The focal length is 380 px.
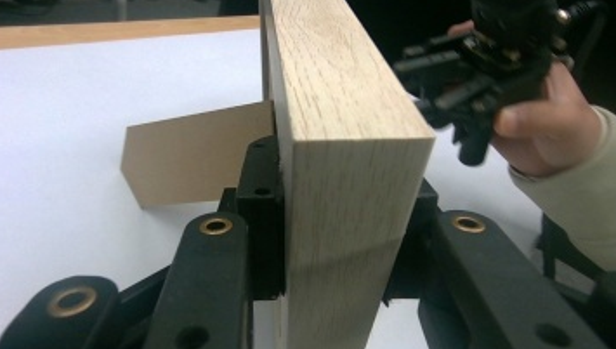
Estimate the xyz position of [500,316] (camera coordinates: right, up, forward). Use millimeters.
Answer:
(27, -20, 54)

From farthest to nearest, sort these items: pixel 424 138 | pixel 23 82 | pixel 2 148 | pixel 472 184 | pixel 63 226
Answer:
pixel 472 184, pixel 23 82, pixel 2 148, pixel 63 226, pixel 424 138

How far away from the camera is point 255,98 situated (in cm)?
44.9

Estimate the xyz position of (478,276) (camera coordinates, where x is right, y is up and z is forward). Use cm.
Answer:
(2.8, -1.7, 6.2)

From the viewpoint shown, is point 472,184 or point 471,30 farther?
point 472,184

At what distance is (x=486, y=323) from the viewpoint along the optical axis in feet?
0.182

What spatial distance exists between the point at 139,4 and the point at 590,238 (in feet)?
7.566

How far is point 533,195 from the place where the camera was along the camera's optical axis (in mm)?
325

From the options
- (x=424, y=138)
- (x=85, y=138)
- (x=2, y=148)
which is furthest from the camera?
(x=85, y=138)

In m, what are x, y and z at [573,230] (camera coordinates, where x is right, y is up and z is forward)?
(0.226, -0.048, 0.326)

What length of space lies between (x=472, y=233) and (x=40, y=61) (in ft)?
1.464

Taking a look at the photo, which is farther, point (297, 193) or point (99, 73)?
point (99, 73)

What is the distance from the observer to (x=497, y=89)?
258 millimetres

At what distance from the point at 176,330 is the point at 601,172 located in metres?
0.338

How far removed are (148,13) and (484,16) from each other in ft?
7.017

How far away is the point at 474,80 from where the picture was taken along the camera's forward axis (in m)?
0.266

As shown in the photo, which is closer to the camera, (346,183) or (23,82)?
(346,183)

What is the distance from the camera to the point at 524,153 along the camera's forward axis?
0.304 metres

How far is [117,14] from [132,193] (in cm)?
170.0

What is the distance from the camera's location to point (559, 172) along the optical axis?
30.1cm

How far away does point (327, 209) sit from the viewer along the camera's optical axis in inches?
2.63

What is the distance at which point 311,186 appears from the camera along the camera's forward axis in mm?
63
